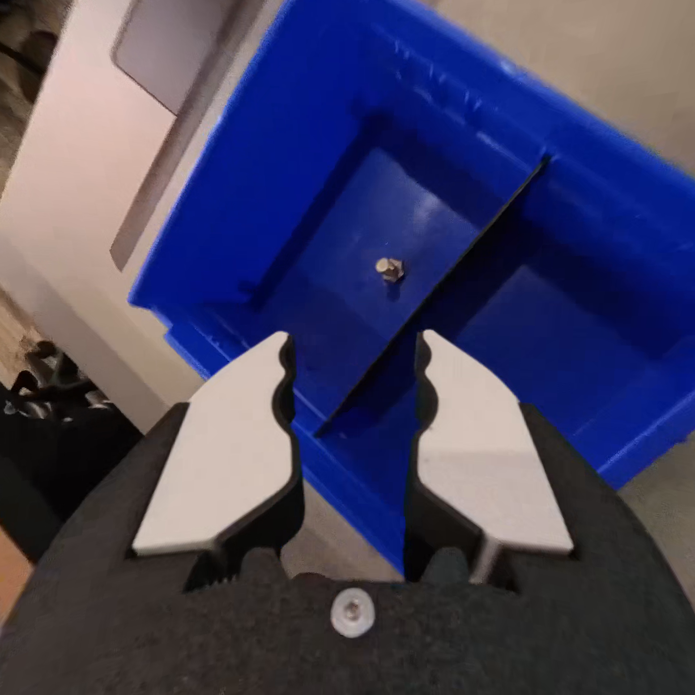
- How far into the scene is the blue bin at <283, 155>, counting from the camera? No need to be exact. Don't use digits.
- two hundred forty-two millimetres
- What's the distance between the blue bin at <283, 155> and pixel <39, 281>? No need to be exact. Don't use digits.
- three hundred thirty-eight millimetres
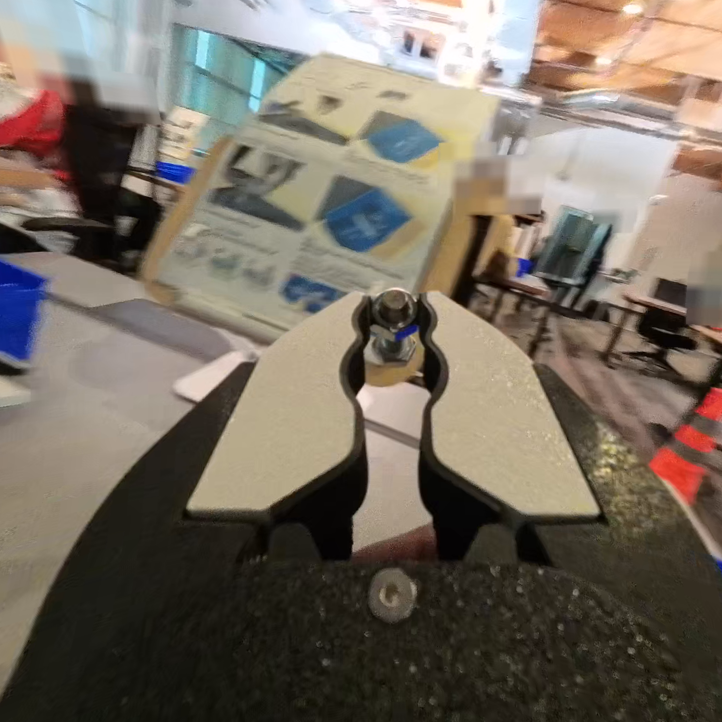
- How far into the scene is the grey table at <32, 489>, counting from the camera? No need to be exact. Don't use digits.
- three hundred fifty-one millimetres
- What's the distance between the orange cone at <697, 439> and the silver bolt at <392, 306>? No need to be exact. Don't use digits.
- one thousand seven hundred fifty-four millimetres
